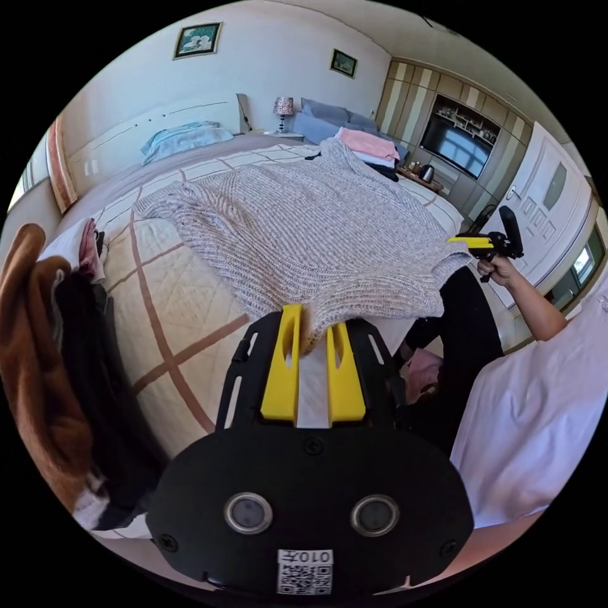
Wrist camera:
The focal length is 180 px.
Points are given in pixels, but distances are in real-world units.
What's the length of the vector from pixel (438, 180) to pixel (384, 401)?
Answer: 4371 millimeters
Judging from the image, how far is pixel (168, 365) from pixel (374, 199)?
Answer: 583 millimeters
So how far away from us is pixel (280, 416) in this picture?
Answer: 61 millimeters
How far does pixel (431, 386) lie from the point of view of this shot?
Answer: 424 millimeters
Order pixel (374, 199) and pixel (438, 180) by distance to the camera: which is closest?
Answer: pixel (374, 199)
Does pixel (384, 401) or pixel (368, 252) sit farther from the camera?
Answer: pixel (368, 252)
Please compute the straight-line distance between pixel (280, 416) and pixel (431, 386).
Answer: 562 millimeters
